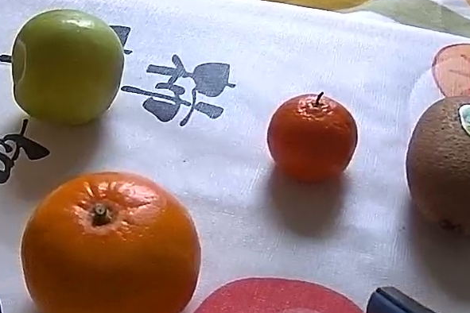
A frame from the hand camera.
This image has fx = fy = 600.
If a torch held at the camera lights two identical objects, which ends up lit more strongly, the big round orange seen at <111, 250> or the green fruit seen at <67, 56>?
the big round orange
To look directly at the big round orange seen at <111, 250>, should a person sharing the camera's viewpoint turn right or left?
left
